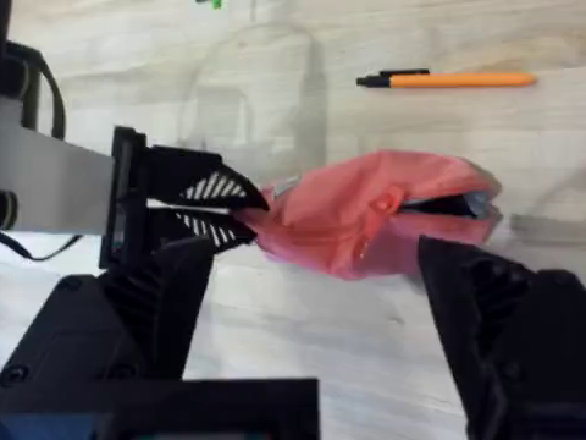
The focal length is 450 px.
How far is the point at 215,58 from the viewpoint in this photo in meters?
0.49

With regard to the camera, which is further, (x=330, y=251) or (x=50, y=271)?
(x=50, y=271)

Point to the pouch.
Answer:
(360,220)

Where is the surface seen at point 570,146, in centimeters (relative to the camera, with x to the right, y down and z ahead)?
(20.7, -5.5, 32.4)

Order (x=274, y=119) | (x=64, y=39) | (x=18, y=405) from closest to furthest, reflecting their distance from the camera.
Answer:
(x=18, y=405), (x=274, y=119), (x=64, y=39)

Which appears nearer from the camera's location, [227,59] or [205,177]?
[205,177]

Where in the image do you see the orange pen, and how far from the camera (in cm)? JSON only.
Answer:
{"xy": [452, 81], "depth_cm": 35.9}

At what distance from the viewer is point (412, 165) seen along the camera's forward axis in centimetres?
33.1

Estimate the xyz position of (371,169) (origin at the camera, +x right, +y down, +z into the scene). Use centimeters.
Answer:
(6.2, -4.0, 34.8)

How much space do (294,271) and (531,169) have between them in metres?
0.23

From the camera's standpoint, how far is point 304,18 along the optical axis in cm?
43.7

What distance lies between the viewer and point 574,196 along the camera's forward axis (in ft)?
1.06

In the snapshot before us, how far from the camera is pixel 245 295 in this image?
48.0cm

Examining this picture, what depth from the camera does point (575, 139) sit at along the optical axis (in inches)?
12.68

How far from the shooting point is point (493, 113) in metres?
0.35

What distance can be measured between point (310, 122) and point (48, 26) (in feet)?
1.51

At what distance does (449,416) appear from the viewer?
374 millimetres

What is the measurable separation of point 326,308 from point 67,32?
524mm

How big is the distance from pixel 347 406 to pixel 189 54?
41.3 cm
